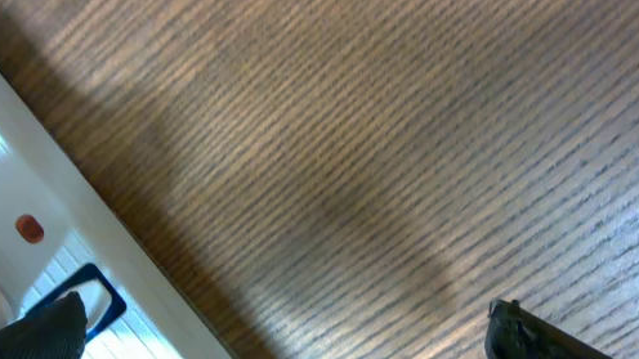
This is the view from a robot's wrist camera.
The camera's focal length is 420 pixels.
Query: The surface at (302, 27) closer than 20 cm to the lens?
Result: yes
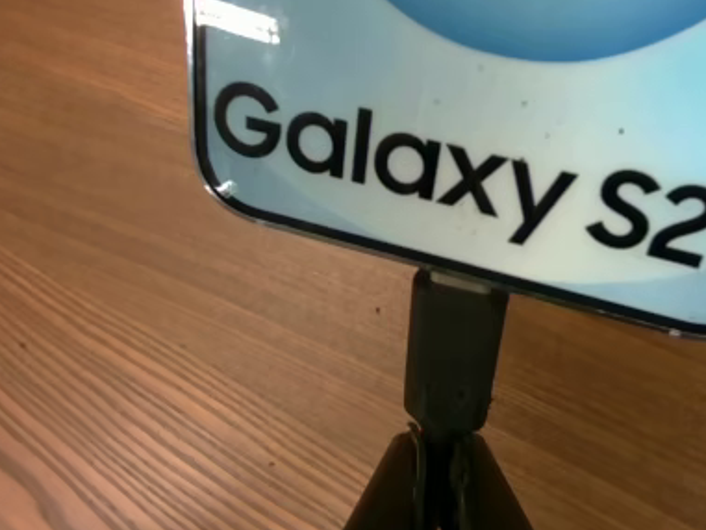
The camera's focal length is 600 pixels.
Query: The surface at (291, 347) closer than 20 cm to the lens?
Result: no
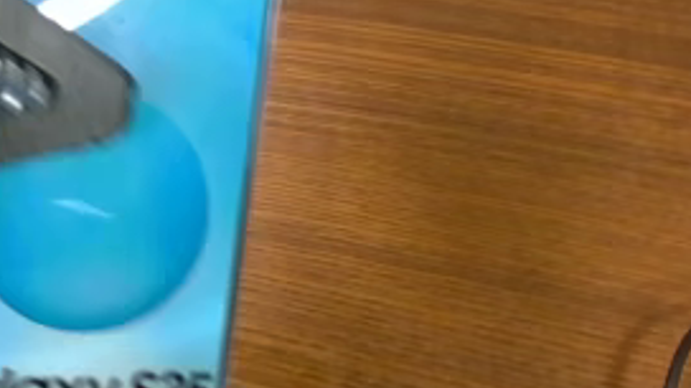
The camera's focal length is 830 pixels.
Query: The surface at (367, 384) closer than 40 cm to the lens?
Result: yes
